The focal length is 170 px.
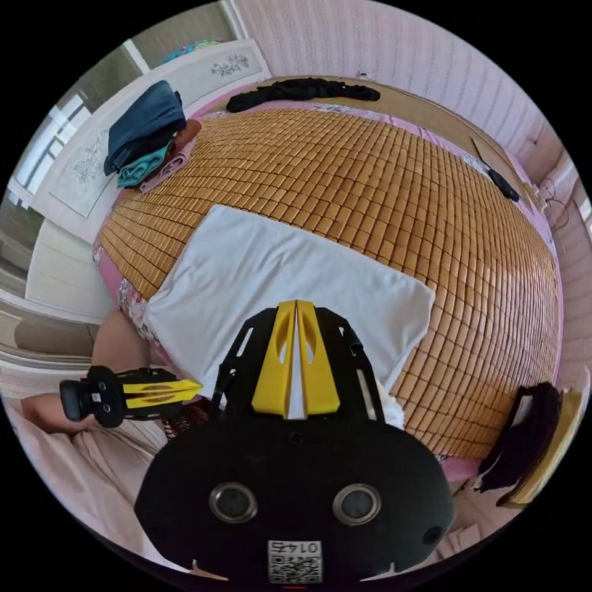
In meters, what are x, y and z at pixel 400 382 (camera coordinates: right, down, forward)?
(0.153, 0.116, 0.209)

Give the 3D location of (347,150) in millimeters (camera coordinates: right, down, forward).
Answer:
(118, -343, 292)

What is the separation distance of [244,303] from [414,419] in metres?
0.325

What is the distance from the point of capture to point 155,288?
29.7 centimetres

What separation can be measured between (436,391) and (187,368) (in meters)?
0.409

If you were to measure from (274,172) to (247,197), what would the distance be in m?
0.085

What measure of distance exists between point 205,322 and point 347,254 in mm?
245

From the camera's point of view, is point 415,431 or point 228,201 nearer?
point 415,431

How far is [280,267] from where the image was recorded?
0.253 m

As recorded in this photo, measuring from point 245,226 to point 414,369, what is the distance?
1.180 feet

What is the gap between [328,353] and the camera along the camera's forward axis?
7.8cm

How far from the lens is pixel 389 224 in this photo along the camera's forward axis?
250 millimetres

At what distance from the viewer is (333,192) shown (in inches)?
10.88

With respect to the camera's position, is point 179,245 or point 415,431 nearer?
point 415,431

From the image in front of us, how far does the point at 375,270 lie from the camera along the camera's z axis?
0.224 metres

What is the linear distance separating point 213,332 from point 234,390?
0.715 feet

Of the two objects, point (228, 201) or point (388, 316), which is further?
point (228, 201)

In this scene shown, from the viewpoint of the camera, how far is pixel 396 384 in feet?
0.687

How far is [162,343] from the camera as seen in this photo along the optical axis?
26.4cm

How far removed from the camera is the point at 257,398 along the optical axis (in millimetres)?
60

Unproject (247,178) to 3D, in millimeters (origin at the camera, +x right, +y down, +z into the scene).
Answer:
(-106, -274, 318)
